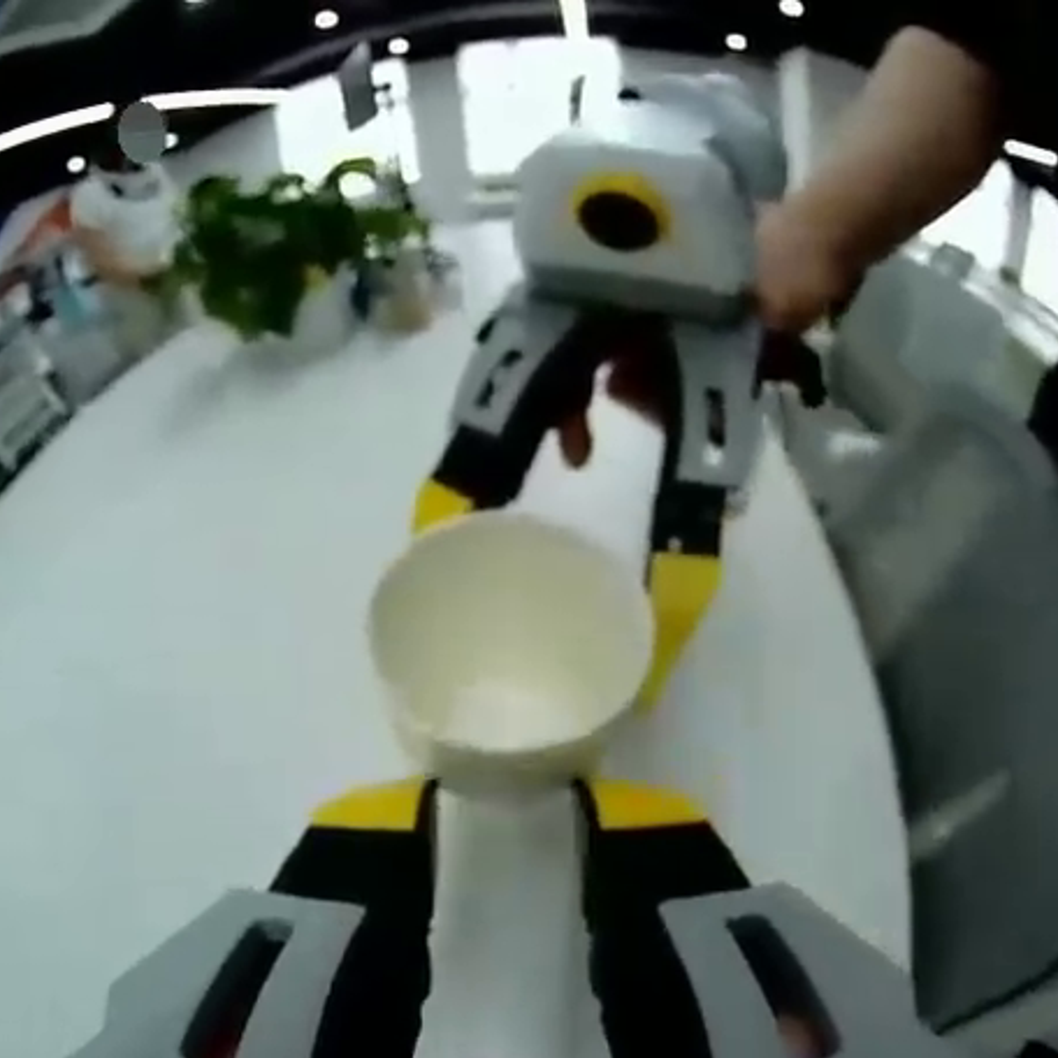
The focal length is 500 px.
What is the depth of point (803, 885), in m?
0.162
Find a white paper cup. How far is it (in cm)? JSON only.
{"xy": [513, 627], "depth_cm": 15.1}
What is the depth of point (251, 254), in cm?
45.6
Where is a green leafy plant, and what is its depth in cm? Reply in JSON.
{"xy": [261, 244], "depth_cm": 43.6}
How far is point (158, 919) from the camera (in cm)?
16.6
